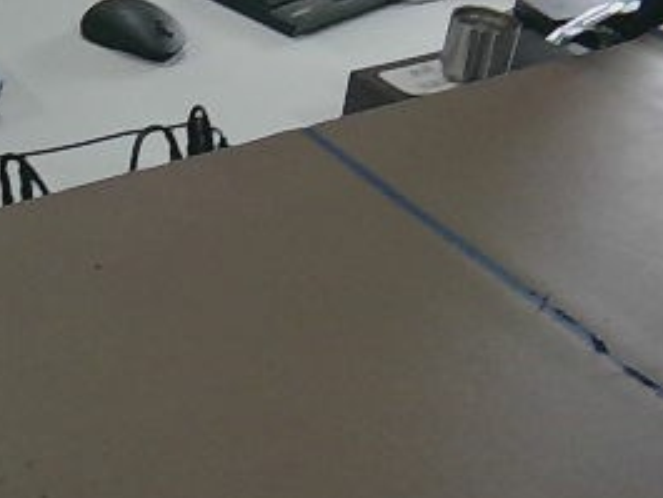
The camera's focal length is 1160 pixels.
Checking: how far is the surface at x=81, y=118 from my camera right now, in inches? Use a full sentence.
The distance between the lens and the surface at x=81, y=118 is 42.1 inches.
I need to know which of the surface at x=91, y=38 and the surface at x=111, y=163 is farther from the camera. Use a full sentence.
Of the pair the surface at x=91, y=38 and the surface at x=111, y=163, the one farther out is the surface at x=91, y=38.
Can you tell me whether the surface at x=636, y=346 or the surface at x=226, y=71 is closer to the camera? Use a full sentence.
In the depth comparison of the surface at x=636, y=346 and the surface at x=226, y=71, the closer one is the surface at x=636, y=346.
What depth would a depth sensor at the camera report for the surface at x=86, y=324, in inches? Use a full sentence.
As far as I can tell, the surface at x=86, y=324 is 25.9 inches from the camera.
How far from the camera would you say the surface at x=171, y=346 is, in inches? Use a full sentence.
The surface at x=171, y=346 is at a depth of 25.9 inches.
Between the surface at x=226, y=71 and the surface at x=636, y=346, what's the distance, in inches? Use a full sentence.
The real-world distance between the surface at x=226, y=71 and the surface at x=636, y=346 is approximately 23.8 inches.
